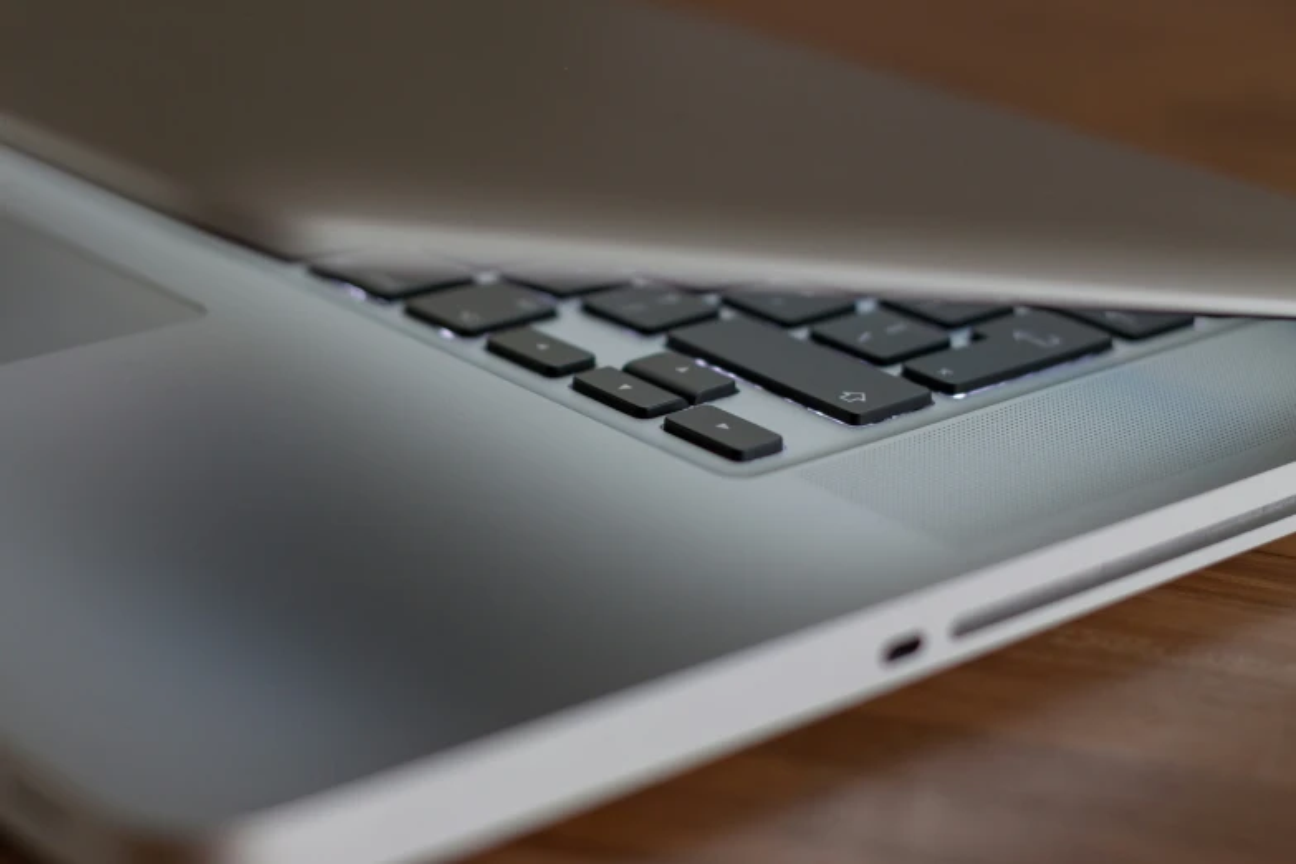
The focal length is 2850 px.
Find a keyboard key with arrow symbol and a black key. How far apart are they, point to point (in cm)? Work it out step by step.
Keyboard key with arrow symbol: pixel (1008, 351), depth ≈ 44.4 cm
Black key: pixel (801, 371), depth ≈ 43.1 cm
Gap in the image plane ≈ 3.3 cm
Depth gap = 44.4 − 43.1 = 1.3 cm
Straight-line distance = √(gap in the image plane² + depth gap²) = √(3.3² + 1.3²) = 3.5 cm
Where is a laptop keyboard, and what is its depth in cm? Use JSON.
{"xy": [744, 343], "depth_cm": 44.2}
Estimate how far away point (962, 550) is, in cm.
37.8
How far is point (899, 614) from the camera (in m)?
0.365
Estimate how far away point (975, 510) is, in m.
0.390
